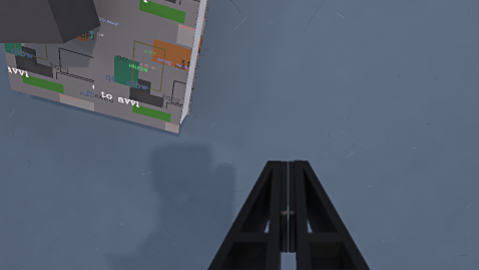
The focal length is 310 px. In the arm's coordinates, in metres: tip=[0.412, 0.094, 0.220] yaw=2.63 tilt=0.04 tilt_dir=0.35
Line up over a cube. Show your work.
Cube: at (34, 1)
Where the gripper would land: (291, 42)
Gap right in the image ≈ -0.122 m
Gap up in the image ≈ 0.040 m
Image right, in the arm's axes = (cos(yaw), sin(yaw)) = (cos(2.63), sin(2.63)) = (-0.872, 0.490)
Image up, in the arm's axes = (-sin(yaw), cos(yaw)) = (-0.490, -0.872)
Move = gap right × image right + gap up × image up = -0.122 × (-0.872, 0.490) + 0.040 × (-0.490, -0.872) = (0.087, -0.095) m
Target = tip + move = (0.412, 0.094) + (0.087, -0.095) = (0.499, -0.001) m
Distance to move = √(0.087² + (-0.095)²) = 0.129 m
Already lined up (within 0.02 m)? 0.129 ≥ 0.02, so no
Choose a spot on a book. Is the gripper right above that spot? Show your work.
Book: at (131, 17)
Where the gripper would land: (291, 42)
Gap right in the image ≈ -0.095 m
Gap up in the image ≈ 0.025 m
Image right, in the arm's axes = (cos(yaw), sin(yaw)) = (cos(2.63), sin(2.63)) = (-0.872, 0.490)
Image up, in the arm's axes = (-sin(yaw), cos(yaw)) = (-0.490, -0.872)
Move = gap right × image right + gap up × image up = -0.095 × (-0.872, 0.490) + 0.025 × (-0.490, -0.872) = (0.071, -0.068) m
Target = tip + move = (0.412, 0.094) + (0.071, -0.068) = (0.483, 0.026) m
Distance to move = √(0.071² + (-0.068)²) = 0.098 m
Lined up (within 0.02 m)? 0.098 ≥ 0.02, so no
